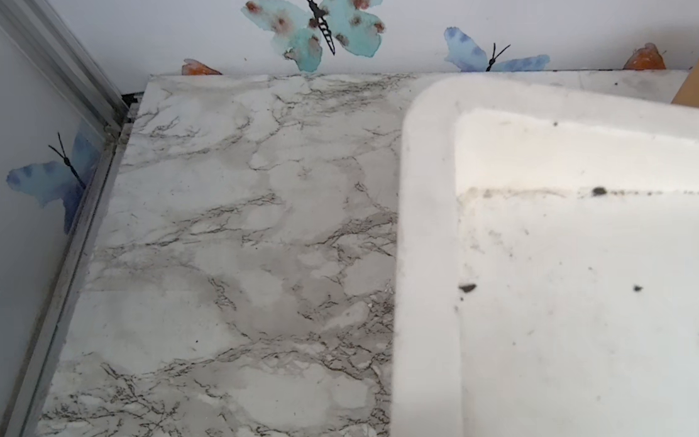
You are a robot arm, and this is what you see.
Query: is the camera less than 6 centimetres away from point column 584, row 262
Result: No.
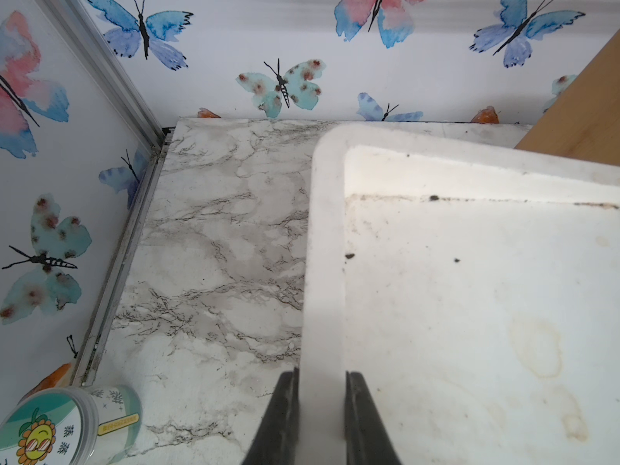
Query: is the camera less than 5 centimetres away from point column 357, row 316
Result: No.
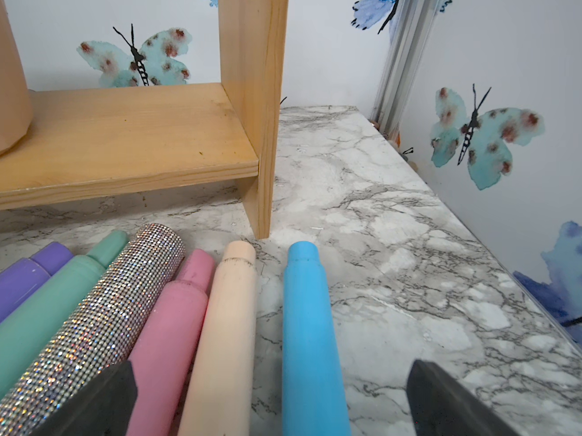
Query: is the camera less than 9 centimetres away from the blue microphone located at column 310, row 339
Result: No.
